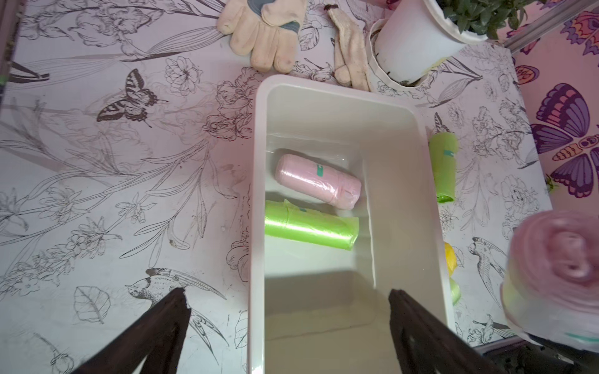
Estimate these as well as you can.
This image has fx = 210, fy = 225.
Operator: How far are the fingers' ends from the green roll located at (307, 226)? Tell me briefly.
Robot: My estimate: 7.9 inches.
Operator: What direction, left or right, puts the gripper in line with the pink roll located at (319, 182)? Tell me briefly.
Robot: Confirmed: right.
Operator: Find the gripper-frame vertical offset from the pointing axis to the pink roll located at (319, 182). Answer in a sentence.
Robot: It's 2.1 inches down.
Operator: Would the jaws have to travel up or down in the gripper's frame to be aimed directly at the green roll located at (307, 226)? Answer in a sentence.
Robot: It's down.
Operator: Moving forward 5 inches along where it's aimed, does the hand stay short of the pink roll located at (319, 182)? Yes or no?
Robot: yes
